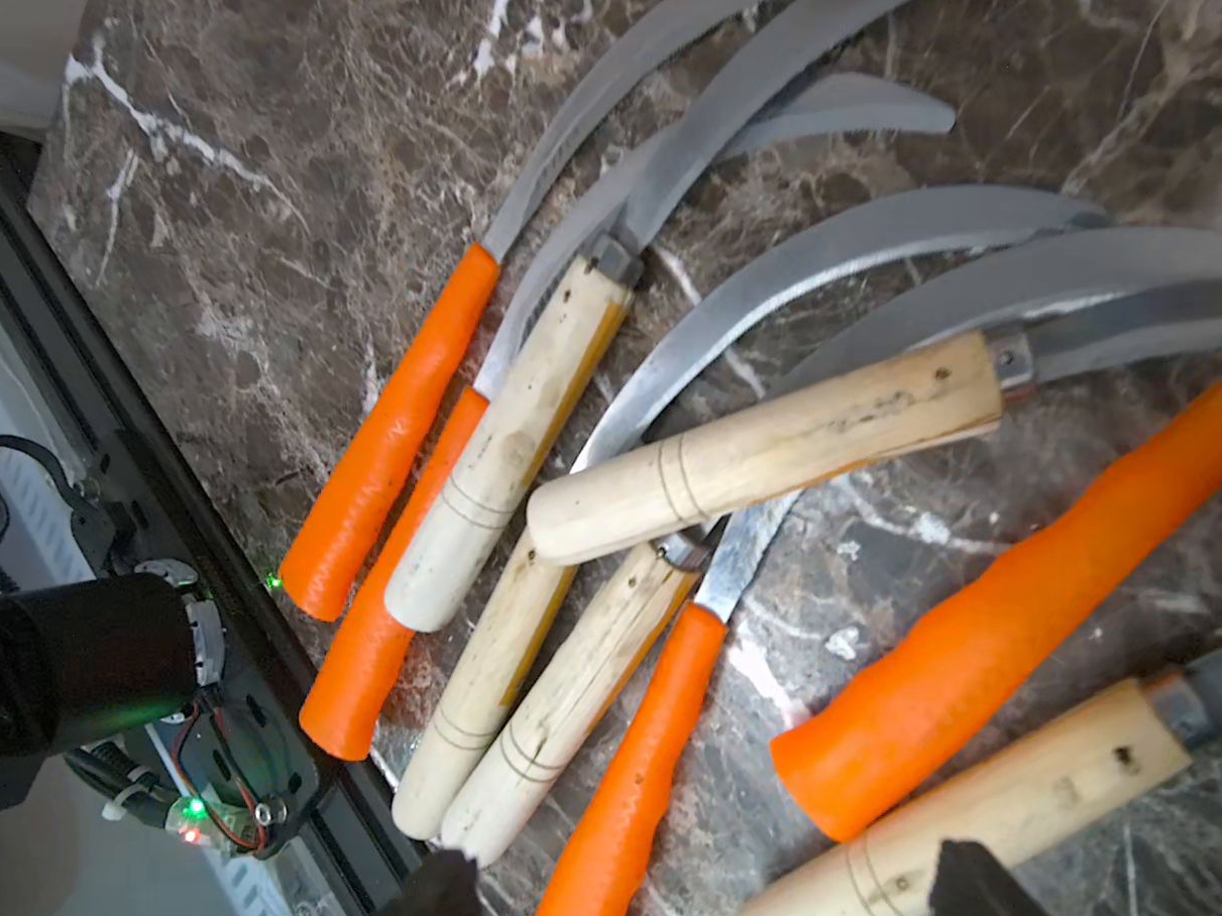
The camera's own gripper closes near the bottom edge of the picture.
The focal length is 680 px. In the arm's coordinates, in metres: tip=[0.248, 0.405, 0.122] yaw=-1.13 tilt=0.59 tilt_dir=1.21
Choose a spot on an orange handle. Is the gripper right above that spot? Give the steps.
Orange handle: at (914, 708)
Going straight down, the gripper lands at: (863, 684)
Offset right in the image ≈ 0.014 m
Offset up in the image ≈ -0.003 m
Image right, in the arm's axes = (cos(yaw), sin(yaw)) = (cos(-1.13), sin(-1.13)) = (0.427, -0.904)
Image up, in the arm's axes = (-sin(yaw), cos(yaw)) = (0.904, 0.427)
Move = offset right * image right + offset up * image up = 0.014 * (0.427, -0.904) + (-0.003) * (0.904, 0.427) = (0.003, -0.014) m
Target = tip + move = (0.248, 0.405) + (0.003, -0.014) = (0.251, 0.391) m
Distance to move = sqrt(0.003^2 + (-0.014)^2) = 0.014 m
Lined up (within 0.02 m)? 0.014 < 0.02, so yes
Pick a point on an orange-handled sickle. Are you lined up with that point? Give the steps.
Orange-handled sickle: at (322, 565)
Going straight down, the gripper lands at: (863, 684)
Offset right in the image ≈ -0.201 m
Offset up in the image ≈ 0.017 m
Image right, in the arm's axes = (cos(yaw), sin(yaw)) = (cos(-1.13), sin(-1.13)) = (0.427, -0.904)
Image up, in the arm's axes = (-sin(yaw), cos(yaw)) = (0.904, 0.427)
Move = offset right * image right + offset up * image up = -0.201 * (0.427, -0.904) + 0.017 * (0.904, 0.427) = (-0.070, 0.189) m
Target = tip + move = (0.248, 0.405) + (-0.070, 0.189) = (0.178, 0.594) m
Distance to move = sqrt((-0.070)^2 + 0.189^2) = 0.202 m
Lined up (within 0.02 m)? 0.202 >= 0.02, so no
